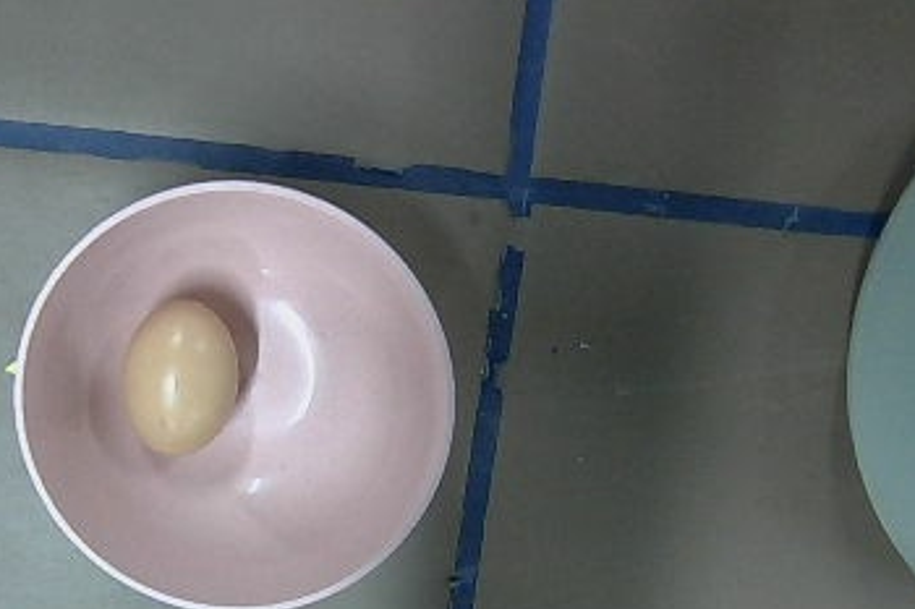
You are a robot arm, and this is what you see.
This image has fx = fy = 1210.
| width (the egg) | 4.5 cm |
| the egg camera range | 44.0 cm |
